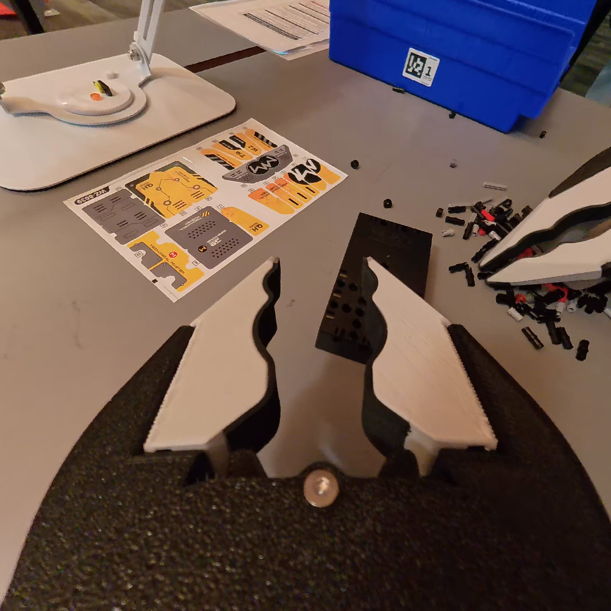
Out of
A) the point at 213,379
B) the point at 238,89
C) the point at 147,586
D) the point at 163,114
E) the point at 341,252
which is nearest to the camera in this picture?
the point at 147,586

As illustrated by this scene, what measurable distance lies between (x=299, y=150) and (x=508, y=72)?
0.808 ft

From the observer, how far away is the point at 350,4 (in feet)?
1.15

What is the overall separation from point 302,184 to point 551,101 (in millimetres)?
433

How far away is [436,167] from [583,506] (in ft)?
1.05

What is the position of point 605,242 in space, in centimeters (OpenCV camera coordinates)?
(18.4, -3.9, 17.5)

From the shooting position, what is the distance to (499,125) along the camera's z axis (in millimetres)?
350

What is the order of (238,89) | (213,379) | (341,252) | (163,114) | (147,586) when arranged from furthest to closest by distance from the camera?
(238,89) → (163,114) → (341,252) → (213,379) → (147,586)

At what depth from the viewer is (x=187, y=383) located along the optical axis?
3.06 inches

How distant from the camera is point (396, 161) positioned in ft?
0.99

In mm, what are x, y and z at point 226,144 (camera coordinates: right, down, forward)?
(-75, -156, 293)

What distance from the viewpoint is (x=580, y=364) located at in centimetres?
19.8

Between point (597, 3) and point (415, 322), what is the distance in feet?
5.73

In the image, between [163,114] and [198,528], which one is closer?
[198,528]

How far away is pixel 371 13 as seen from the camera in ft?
1.13

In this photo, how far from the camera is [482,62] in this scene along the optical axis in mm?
315

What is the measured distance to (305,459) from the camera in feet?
0.53

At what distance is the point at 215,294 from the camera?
20.8cm

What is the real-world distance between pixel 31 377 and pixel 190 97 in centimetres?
30.2

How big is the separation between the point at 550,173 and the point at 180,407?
1.382ft

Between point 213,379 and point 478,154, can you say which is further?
point 478,154

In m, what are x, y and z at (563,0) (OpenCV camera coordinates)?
(0.343, -0.406, 0.368)

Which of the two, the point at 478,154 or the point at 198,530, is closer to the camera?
the point at 198,530
